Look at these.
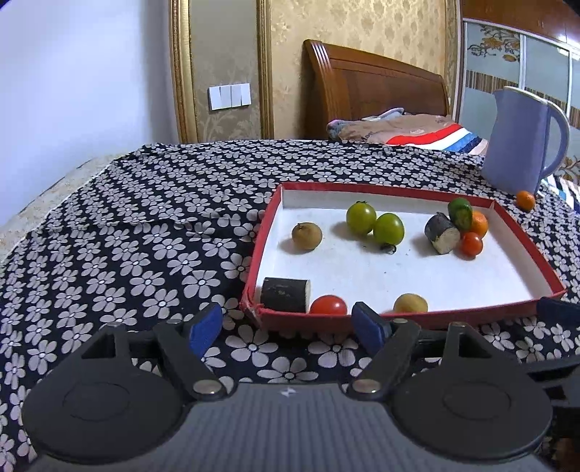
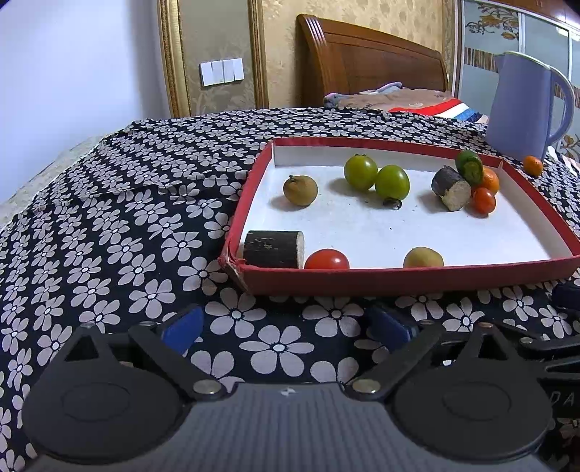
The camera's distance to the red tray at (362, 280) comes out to 145 millimetres.
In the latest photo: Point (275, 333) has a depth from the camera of 147 millimetres.
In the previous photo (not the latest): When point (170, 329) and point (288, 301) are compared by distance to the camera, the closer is point (170, 329).
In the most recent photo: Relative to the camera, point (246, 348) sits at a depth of 136 millimetres.
